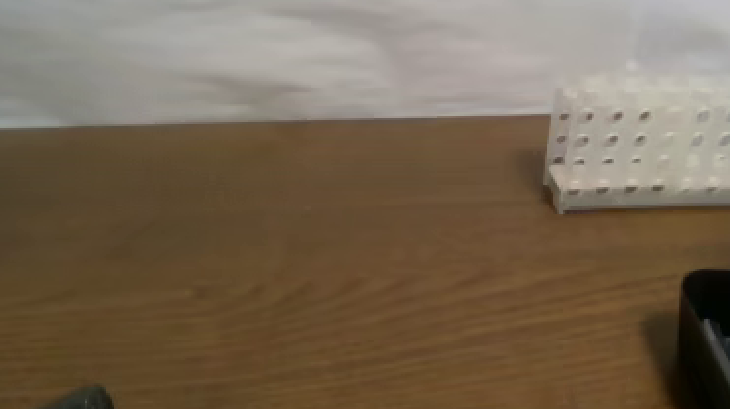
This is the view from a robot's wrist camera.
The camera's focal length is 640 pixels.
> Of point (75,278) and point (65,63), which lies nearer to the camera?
Point (75,278)
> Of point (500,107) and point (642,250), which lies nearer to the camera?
Point (642,250)
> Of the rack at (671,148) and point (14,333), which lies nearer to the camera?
Point (14,333)
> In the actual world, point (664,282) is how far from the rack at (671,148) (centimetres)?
About 11.3 centimeters
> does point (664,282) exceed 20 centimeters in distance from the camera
Yes
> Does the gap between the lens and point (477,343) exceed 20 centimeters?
Yes
